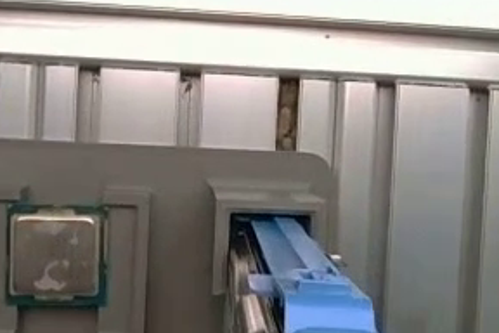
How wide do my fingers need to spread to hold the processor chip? The true width of the processor chip is 3 cm.
